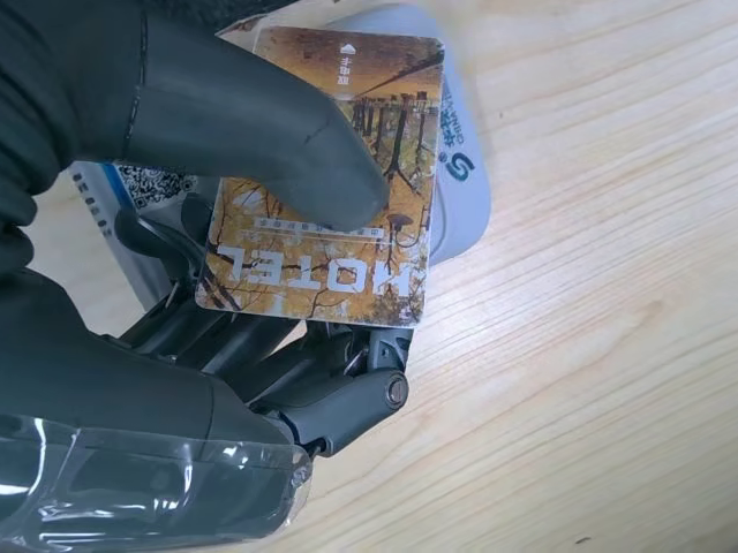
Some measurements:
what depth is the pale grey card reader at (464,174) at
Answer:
0.176 m
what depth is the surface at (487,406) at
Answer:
0.236 m
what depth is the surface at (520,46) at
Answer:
0.198 m
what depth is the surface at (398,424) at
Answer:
0.231 m
